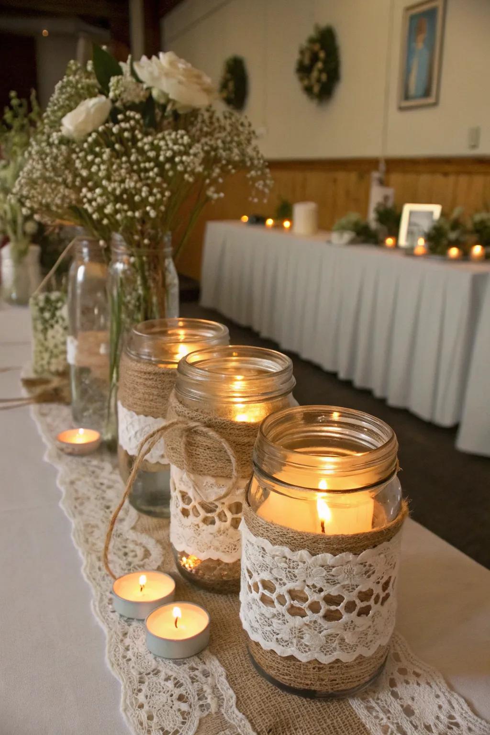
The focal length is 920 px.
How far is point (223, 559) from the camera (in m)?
0.561
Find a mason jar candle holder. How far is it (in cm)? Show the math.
Position in the image: (322, 549)
Edges: (315, 696), (326, 408)
Apparent size = √((326 − 315)² + (696 − 408)²) = 288 px
True size ≈ 15.2 cm
Depth = focal length × true size ÷ apparent size = 920 × 15.2 ÷ 288 = 48.6 cm
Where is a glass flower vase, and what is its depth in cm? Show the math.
Position in the image: (136, 301)
Edges: (106, 439), (165, 234)
Apparent size = √((165 − 106)² + (439 − 234)²) = 213 px
True size ≈ 16.8 cm
Depth = focal length × true size ÷ apparent size = 920 × 16.8 ÷ 213 = 72.6 cm
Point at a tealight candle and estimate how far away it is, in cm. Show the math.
Position in the image: (178, 630)
Edges: (146, 638), (210, 622)
Apparent size = √((210 − 146)² + (638 − 622)²) = 66 px
True size ≈ 3.8 cm
Depth = focal length × true size ÷ apparent size = 920 × 3.8 ÷ 66 = 53.0 cm
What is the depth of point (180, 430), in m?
0.537
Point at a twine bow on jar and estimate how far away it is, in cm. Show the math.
Position in the image: (149, 446)
Edges: (104, 546), (214, 430)
Apparent size = √((214 − 104)² + (546 − 430)²) = 160 px
True size ≈ 9.3 cm
Depth = focal length × true size ÷ apparent size = 920 × 9.3 ÷ 160 = 53.5 cm
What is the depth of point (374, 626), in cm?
49.1
